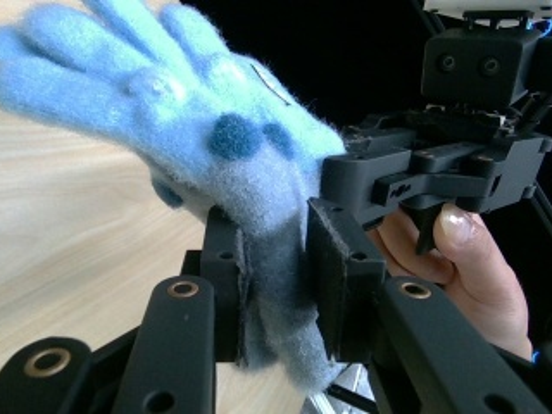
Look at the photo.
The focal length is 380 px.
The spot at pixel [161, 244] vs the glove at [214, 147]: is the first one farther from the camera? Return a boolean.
True
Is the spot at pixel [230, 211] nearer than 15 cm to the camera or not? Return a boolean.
True
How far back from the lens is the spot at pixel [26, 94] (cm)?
6.9
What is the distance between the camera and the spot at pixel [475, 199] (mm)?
151
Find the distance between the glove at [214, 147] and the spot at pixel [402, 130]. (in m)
0.135
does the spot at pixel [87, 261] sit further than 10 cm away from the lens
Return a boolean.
True
